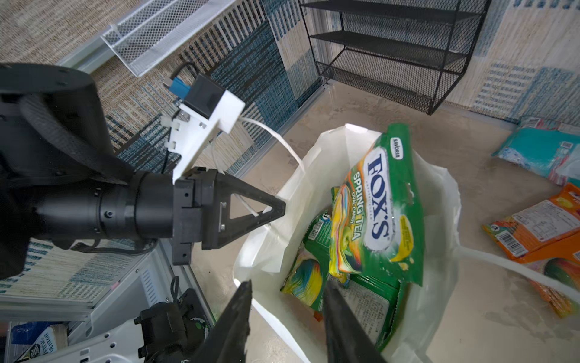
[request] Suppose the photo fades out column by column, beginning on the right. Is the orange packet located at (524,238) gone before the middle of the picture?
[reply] yes
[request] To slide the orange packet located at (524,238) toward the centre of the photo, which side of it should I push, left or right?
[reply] right
